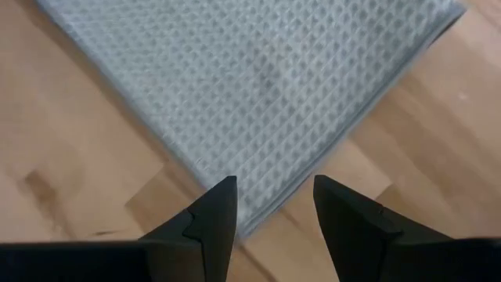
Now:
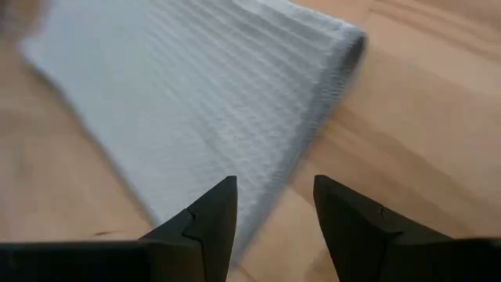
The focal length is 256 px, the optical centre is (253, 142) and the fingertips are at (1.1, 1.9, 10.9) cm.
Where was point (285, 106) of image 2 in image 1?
[362, 60]
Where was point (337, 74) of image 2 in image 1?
[430, 41]
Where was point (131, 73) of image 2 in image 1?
out of view
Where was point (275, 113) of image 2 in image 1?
[350, 64]
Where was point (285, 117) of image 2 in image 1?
[360, 70]
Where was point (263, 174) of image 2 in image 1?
[328, 123]
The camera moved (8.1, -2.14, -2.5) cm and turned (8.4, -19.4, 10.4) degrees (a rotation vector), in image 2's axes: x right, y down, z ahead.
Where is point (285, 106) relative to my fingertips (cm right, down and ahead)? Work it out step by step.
Match in image 1: (362, 60)
Lens distortion: small
With the camera's turn undone = (362, 60) rotated by (-8.4, 19.4, -10.4) degrees = (459, 57)
Parallax in x = 459 − 285 = 174 px
Pixels from centre = 459 − 253 = 206 px
Depth = (focal length × move right − pixels from centre × move ahead) ÷ parallax = (256 × 8.1 − 206 × (-2.5)) ÷ 174 = (2073.6 − (-515)) ÷ 174 = 2588.6 ÷ 174 = 14.9 cm
Right of the camera = (x − centre x) × depth ÷ focal length = (285 − 253) × 14.9 ÷ 256 = 1.9 cm
Down from the camera = (y − centre y) × depth ÷ focal length = (106 − 142) × 14.9 ÷ 256 = -2.1 cm
Offset = (right, down, depth) − fingertips = (1.9, -2.1, 14.9) − (1.1, 1.9, 10.9) = (0.8, -4.0, 4.0) cm
Would closing now pinch that exact spot? no
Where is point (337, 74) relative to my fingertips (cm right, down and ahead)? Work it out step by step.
Match in image 1: (430, 41)
Lens distortion: small
With the camera's turn undone = (430, 41) rotated by (-8.4, 19.4, -10.4) degrees = (555, 8)
Parallax in x = 555 − 337 = 218 px
Pixels from centre = 555 − 253 = 302 px
Depth = (focal length × move right − pixels from centre × move ahead) ÷ parallax = (256 × 8.1 − 302 × (-2.5)) ÷ 218 = (2073.6 − (-755)) ÷ 218 = 2828.6 ÷ 218 = 13.0 cm
Right of the camera = (x − centre x) × depth ÷ focal length = (337 − 253) × 13.0 ÷ 256 = 4.3 cm
Down from the camera = (y − centre y) × depth ÷ focal length = (74 − 142) × 13.0 ÷ 256 = -3.5 cm
Offset = (right, down, depth) − fingertips = (4.3, -3.5, 13.0) − (1.1, 1.9, 10.9) = (3.2, -5.4, 2.1) cm
Would closing now pinch that exact spot? no
